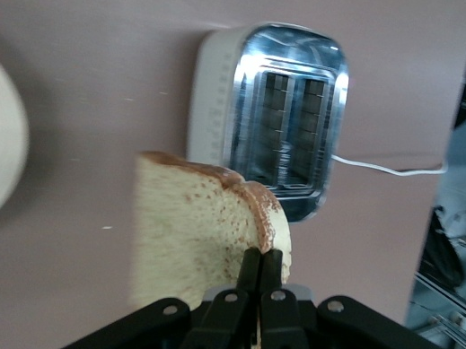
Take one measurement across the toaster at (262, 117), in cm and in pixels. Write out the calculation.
True size ≈ 21.7 cm
Opposite edges: (191, 102), (338, 133)
Size in pixels = sqrt((338 - 191)^2 + (133 - 102)^2) = 150 px
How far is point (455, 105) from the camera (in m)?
0.83
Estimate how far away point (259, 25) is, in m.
0.38
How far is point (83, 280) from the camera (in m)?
0.52
